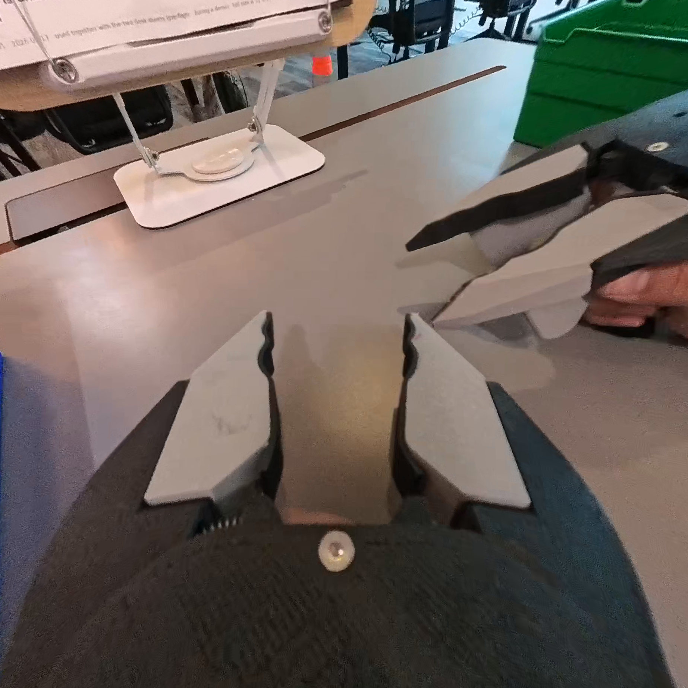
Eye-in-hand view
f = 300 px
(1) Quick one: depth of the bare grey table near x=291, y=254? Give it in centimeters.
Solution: 26.9 centimeters
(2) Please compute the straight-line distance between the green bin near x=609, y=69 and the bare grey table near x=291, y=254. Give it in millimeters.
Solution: 342 millimeters
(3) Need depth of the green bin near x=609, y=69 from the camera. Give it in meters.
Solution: 0.281 meters
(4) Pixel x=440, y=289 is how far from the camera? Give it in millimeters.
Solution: 238 millimeters
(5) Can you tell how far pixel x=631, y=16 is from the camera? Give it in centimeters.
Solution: 37.5 centimeters
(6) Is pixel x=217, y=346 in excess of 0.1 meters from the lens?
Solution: yes
